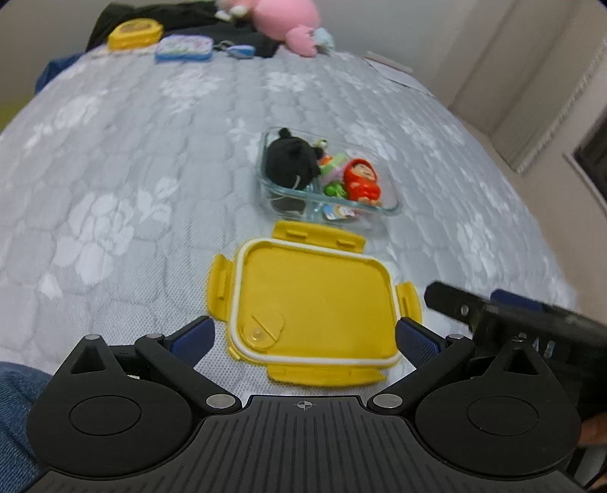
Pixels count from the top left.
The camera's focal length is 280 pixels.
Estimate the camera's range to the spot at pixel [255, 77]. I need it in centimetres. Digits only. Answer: 59.6
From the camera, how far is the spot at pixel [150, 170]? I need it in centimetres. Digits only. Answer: 32.4
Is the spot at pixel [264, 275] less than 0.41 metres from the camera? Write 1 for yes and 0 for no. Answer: 1
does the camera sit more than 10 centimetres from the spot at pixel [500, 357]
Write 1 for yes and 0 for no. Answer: 0
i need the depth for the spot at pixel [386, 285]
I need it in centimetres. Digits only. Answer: 33.6
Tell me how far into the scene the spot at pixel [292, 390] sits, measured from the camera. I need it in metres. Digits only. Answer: 0.233
